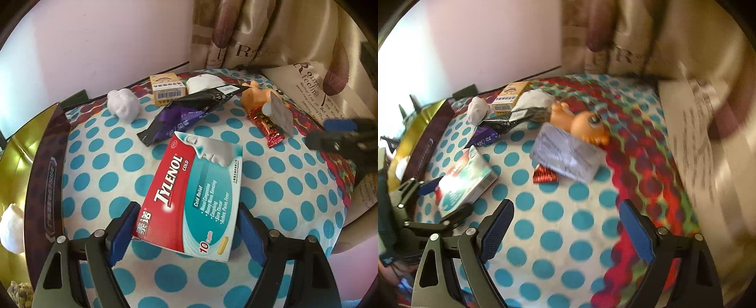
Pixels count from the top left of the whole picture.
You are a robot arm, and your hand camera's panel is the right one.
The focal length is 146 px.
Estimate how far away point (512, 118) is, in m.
0.18
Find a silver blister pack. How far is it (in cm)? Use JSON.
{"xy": [567, 156], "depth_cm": 16.0}
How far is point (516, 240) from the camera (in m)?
0.14
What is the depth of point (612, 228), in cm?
14.0
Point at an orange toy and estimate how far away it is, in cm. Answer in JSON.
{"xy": [581, 121], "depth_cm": 16.8}
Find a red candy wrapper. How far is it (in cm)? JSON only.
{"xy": [543, 176], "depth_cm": 16.9}
